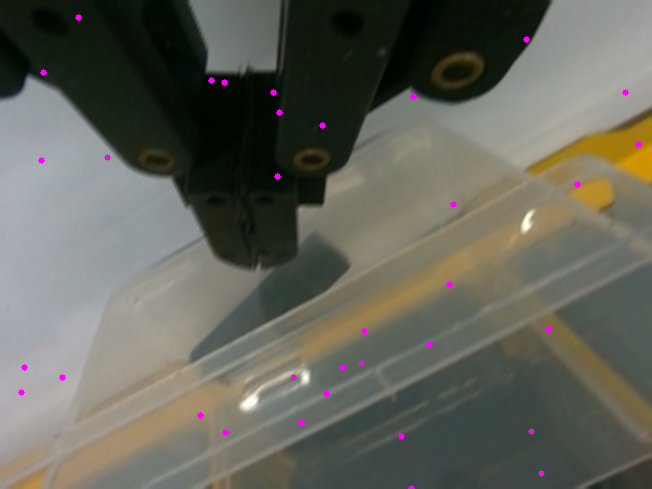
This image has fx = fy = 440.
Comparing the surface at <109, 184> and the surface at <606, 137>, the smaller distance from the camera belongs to the surface at <109, 184>.
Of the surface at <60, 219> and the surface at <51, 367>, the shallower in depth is the surface at <60, 219>.
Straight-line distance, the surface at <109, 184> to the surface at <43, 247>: 0.034 m.
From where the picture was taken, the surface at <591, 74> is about 0.164 m away.
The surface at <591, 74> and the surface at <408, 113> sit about 0.071 m from each other.
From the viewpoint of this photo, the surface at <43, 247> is 0.148 m away.
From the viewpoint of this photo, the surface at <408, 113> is 0.153 m away.
